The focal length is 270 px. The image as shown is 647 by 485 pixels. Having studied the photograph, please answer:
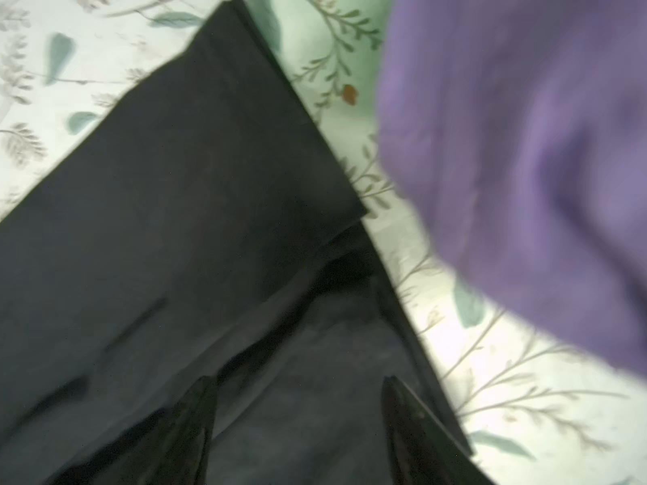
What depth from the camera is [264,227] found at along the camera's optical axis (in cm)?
14.8

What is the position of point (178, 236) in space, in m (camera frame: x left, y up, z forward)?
(0.085, 0.003, 0.152)

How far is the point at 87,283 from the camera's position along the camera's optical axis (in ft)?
0.516

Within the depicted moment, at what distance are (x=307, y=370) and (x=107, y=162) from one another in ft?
0.537

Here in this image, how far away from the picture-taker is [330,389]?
15.1 centimetres

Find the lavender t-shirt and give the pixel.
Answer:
[555, 168]

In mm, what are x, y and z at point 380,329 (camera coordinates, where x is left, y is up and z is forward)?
(-29, -43, 146)

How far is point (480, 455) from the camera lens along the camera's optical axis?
14.9cm

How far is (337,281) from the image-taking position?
146 millimetres

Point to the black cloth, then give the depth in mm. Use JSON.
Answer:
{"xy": [177, 210], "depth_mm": 151}

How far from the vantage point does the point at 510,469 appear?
0.149 metres

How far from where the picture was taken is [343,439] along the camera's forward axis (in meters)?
0.152

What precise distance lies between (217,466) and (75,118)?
214 millimetres

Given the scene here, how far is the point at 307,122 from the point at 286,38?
0.143 feet

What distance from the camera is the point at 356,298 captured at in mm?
146

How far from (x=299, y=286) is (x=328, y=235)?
0.031 m
